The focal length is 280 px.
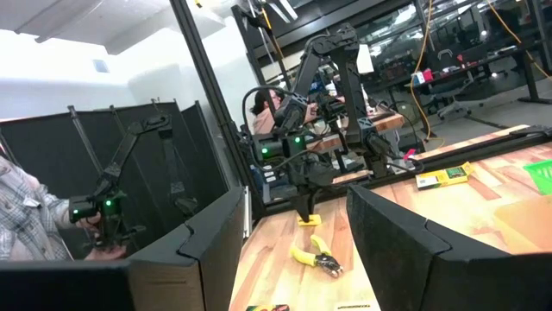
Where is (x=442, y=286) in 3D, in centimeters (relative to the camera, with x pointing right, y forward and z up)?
(3.6, 6.0, -2.8)

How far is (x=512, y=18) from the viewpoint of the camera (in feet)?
11.416

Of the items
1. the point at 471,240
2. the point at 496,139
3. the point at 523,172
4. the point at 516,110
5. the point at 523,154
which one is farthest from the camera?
the point at 516,110

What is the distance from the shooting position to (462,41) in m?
3.571

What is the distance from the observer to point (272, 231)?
0.701 metres

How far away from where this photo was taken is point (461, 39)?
11.714 feet

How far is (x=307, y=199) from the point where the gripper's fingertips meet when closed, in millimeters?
555

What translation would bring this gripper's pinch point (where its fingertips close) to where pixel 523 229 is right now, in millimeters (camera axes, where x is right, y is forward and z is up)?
(286, 224, -69)

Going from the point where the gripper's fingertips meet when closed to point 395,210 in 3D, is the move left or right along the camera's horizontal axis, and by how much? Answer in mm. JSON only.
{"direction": "right", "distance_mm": 26}

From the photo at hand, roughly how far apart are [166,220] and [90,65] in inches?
85.82

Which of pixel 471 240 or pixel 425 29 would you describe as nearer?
pixel 471 240

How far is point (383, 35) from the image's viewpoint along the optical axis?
12.522ft

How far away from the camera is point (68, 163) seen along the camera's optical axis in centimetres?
210.2

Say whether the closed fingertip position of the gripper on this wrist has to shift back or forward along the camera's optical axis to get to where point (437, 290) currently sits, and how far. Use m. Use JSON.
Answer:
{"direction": "back", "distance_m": 0.048}

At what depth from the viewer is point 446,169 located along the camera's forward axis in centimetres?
65.1

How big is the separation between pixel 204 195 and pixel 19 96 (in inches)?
80.77

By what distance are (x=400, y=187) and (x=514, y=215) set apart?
13.11 inches

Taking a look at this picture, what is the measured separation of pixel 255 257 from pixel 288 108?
33.2 cm

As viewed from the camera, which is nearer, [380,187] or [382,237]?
[382,237]

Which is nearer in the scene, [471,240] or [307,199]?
[471,240]

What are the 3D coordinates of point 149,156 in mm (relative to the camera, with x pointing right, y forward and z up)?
(-1355, 3019, -6)

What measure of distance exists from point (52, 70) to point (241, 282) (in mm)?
3594

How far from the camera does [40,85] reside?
9.314 ft

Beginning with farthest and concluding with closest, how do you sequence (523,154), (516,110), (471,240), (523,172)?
(516,110) > (523,154) > (523,172) > (471,240)

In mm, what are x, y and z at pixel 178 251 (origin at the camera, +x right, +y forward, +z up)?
(-21, 61, -21)

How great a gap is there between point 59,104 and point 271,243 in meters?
3.312

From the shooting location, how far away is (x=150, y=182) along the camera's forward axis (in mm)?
2908
